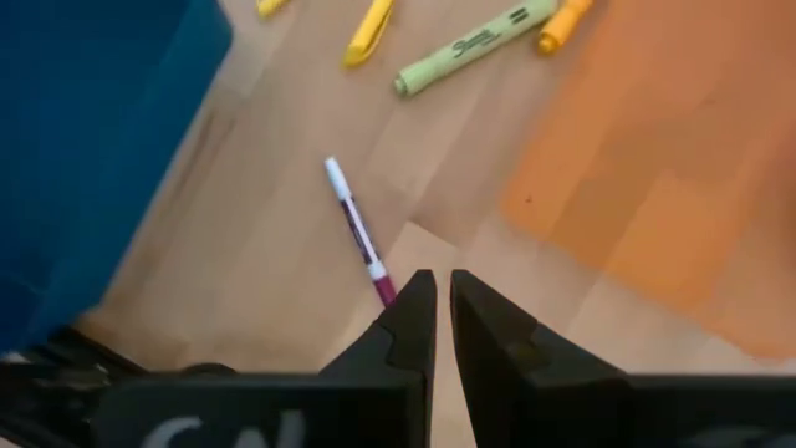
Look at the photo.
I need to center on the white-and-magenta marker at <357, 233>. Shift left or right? It's left for the white-and-magenta marker at <357, 233>.
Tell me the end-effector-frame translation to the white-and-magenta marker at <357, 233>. Go 1.6 inches left, 2.0 inches down and 6.6 inches forward.
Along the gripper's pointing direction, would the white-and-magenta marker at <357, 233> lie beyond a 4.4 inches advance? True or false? True.
